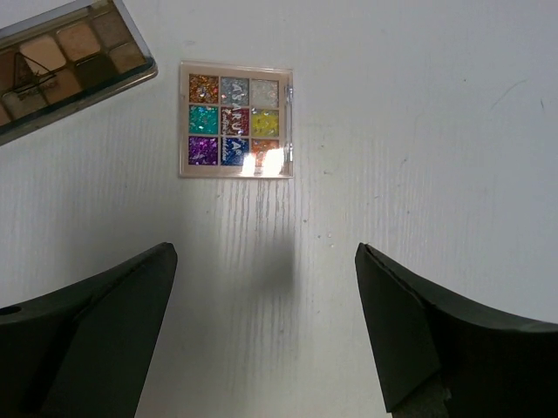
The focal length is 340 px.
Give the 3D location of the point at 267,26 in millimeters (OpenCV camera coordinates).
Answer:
(-8, -123, 222)

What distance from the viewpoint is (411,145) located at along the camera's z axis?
0.797 feet

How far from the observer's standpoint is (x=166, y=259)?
0.139 m

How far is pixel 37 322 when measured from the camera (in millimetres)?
65

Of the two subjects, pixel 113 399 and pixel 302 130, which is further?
pixel 302 130

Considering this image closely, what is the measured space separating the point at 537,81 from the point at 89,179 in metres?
0.334

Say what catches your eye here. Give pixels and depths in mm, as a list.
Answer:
- long brown palette (65, 61): 194 mm
- small square colourful palette (234, 119): 214 mm

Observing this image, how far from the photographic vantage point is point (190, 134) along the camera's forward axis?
0.685 ft

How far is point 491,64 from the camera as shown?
0.258m

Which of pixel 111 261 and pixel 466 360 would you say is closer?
pixel 466 360

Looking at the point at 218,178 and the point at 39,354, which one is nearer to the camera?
the point at 39,354

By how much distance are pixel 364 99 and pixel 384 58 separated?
0.034m

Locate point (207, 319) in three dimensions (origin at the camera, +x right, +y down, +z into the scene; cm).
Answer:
(-4.5, 6.6, 21.3)

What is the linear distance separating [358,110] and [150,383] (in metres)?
0.222

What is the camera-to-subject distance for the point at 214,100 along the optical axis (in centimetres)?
21.2

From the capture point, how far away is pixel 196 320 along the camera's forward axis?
0.211 m

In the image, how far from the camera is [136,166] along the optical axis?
0.205m

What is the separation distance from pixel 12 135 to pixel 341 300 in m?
0.221
